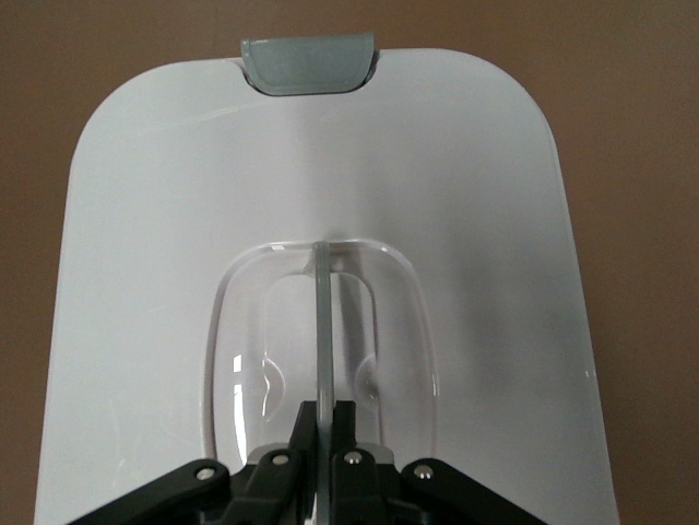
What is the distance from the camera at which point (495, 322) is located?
9.28 inches

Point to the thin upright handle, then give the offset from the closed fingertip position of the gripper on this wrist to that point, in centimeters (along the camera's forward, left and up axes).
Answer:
(323, 328), offset (2.0, 0.2, 3.6)

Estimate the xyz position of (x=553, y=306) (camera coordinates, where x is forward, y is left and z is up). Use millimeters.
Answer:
(239, -114, -22)

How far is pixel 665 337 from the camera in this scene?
293 mm

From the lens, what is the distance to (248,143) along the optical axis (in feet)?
0.849

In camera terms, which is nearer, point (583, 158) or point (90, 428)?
point (90, 428)

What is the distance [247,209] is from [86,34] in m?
0.268

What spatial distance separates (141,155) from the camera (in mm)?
256

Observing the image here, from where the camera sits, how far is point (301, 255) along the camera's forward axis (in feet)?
0.793

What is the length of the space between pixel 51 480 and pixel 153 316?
3.42 inches

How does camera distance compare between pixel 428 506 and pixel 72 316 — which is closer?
pixel 428 506

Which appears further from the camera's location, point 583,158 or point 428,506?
point 583,158

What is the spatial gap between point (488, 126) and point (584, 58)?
147 millimetres

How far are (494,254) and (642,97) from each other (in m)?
0.208

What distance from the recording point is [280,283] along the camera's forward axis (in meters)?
0.238

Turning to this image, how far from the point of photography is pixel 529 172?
25.6 centimetres

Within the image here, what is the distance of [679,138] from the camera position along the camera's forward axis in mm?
320

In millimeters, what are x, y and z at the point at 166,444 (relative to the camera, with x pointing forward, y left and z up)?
(209, 93, -88)
